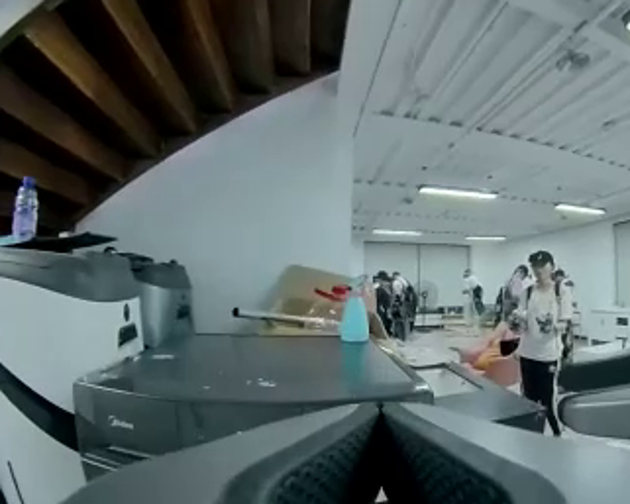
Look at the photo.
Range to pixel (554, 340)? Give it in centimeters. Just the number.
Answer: 175.4
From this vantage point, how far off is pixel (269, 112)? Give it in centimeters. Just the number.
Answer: 199.9
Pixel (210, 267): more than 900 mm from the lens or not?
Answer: yes
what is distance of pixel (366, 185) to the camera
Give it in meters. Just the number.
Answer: 4.850
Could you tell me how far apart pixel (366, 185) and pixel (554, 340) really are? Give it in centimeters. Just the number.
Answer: 372.2
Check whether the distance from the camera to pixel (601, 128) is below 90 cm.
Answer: no
